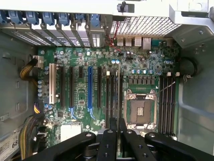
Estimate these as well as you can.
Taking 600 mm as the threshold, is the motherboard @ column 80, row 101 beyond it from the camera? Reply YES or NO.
NO
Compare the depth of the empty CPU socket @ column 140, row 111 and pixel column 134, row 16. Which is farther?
empty CPU socket @ column 140, row 111
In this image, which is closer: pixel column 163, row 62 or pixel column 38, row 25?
pixel column 38, row 25
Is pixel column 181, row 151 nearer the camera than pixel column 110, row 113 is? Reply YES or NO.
YES
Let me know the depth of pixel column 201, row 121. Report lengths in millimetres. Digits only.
239
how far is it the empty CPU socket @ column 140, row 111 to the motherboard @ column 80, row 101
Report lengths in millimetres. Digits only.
139
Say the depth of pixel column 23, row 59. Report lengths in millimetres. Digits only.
246
